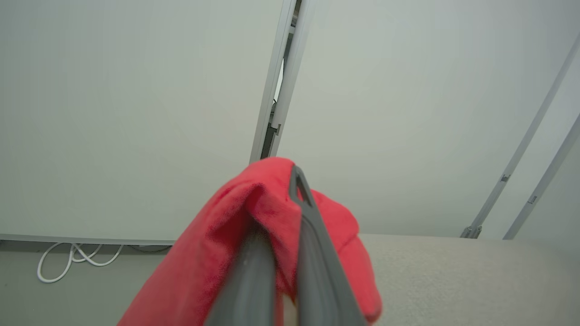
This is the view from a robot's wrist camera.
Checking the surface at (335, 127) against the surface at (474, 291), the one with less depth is the surface at (474, 291).
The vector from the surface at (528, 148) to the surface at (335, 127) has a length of 0.955 metres.
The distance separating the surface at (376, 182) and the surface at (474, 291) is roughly 0.463 metres.
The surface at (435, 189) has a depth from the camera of 0.899 metres.
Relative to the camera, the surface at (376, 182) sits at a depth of 0.805 metres.
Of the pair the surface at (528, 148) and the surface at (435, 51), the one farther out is the surface at (528, 148).
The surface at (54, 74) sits 0.451 metres from the camera.
